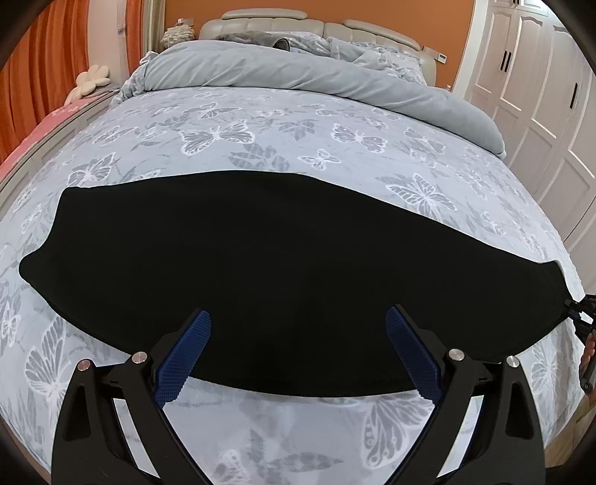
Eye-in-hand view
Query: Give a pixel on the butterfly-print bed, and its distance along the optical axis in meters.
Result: column 260, row 123, 0.44 metres
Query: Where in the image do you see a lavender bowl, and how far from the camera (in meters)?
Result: Not in this picture
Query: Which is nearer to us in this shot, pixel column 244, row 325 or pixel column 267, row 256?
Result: Pixel column 244, row 325
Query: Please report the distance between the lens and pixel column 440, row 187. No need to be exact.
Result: About 0.37 metres
